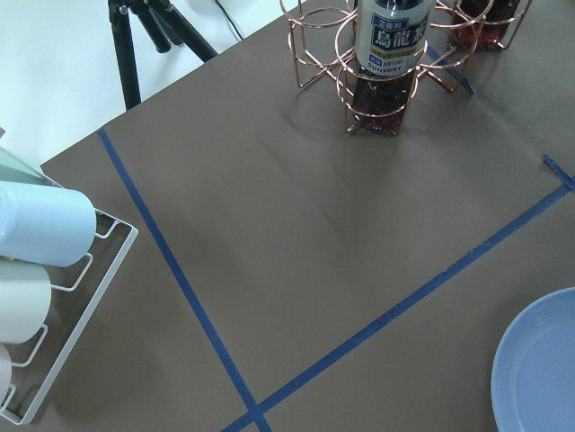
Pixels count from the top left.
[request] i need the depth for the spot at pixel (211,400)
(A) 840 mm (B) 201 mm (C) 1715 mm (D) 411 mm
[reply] D
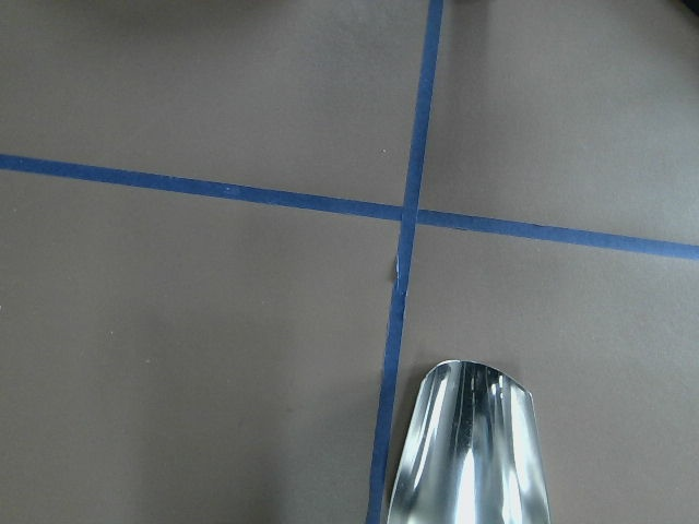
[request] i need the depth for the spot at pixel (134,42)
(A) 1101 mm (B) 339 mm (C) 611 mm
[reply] B
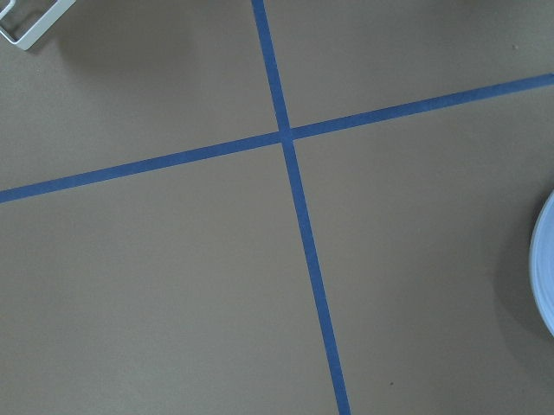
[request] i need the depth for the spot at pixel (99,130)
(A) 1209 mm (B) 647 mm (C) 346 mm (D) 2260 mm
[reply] C
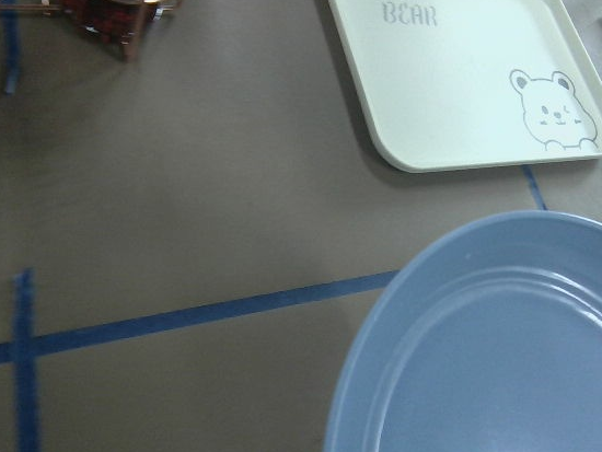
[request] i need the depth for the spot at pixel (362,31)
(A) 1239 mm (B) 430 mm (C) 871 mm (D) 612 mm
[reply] B
